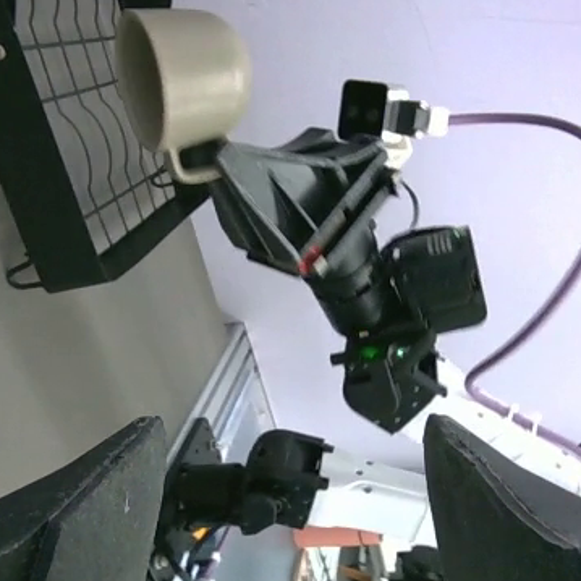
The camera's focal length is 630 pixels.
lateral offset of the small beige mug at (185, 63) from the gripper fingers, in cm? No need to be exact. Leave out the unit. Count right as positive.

-5

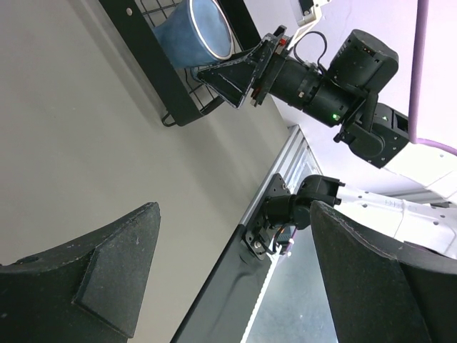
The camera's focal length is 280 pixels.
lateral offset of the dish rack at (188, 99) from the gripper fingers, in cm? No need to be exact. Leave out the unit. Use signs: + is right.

-6

